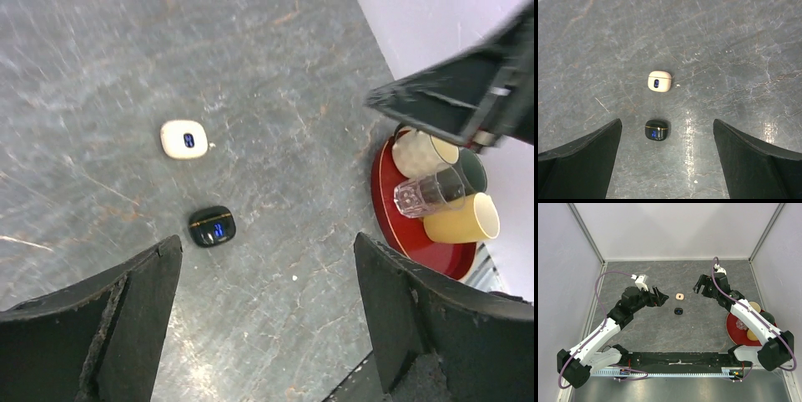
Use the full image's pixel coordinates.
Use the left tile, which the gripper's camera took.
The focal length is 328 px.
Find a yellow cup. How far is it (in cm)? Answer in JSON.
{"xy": [463, 220], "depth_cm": 54.6}
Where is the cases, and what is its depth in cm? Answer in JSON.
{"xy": [212, 227], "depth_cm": 36.3}
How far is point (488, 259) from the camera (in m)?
0.728
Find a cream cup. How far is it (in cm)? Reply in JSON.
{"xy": [421, 153], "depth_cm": 56.8}
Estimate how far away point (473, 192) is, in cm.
57.4
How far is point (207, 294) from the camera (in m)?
0.363
